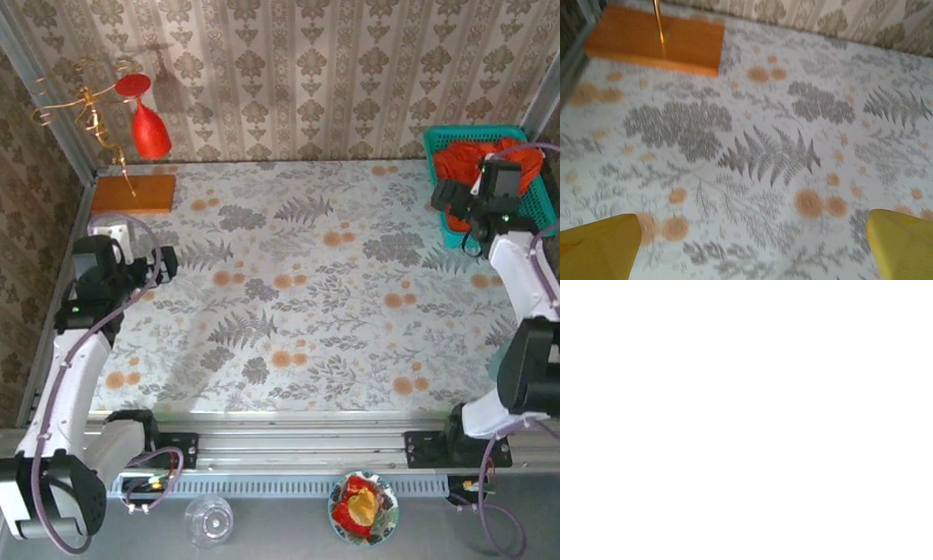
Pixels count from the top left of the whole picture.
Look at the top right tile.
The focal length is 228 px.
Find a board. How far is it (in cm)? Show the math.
Position in the image: (625, 38)
Edge pixels: (594, 29), (721, 50)
Size in the image = √((721 − 594)² + (50 − 29)²) = 129 px
Actual size ≈ 21.1 cm
Depth = focal length × actual size ÷ size in the image = 228 × 21.1 ÷ 129 = 37.3 cm
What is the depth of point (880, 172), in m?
0.36
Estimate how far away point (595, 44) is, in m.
0.36
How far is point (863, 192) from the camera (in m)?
0.34
